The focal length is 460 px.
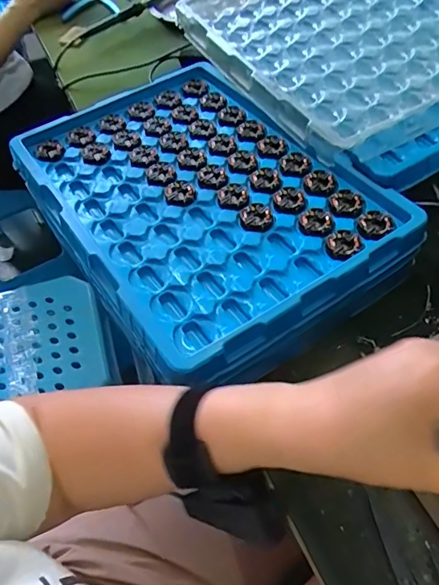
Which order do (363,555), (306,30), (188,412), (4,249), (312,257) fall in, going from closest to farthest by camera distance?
(188,412)
(363,555)
(312,257)
(306,30)
(4,249)

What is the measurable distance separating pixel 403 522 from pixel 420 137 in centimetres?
35.1

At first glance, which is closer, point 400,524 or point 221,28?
point 400,524

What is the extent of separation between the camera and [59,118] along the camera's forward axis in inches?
21.14

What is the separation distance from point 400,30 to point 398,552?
0.542m

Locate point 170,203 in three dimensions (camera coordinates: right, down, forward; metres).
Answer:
(-0.049, -0.089, 0.464)

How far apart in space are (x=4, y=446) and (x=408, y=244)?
0.360 meters

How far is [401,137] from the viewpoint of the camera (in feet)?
1.510

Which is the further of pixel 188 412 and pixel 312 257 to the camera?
pixel 312 257

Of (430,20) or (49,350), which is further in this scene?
(49,350)

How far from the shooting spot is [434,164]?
0.455 m

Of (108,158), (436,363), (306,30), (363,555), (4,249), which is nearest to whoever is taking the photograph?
(436,363)

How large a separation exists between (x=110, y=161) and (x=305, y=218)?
0.227 m

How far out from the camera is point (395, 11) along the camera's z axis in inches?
22.55

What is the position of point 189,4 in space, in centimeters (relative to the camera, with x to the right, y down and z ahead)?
(-4.0, -38.2, 62.7)

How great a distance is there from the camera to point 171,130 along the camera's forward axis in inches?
20.99

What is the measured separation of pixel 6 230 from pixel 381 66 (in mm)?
1508

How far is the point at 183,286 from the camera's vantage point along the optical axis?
1.326 feet

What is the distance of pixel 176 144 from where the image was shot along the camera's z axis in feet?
1.704

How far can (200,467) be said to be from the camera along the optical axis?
0.889 feet

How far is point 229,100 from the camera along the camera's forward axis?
0.561 m

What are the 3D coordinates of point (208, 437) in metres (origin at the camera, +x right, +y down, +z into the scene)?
(-0.007, 0.085, 0.268)

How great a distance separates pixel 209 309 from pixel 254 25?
421 millimetres
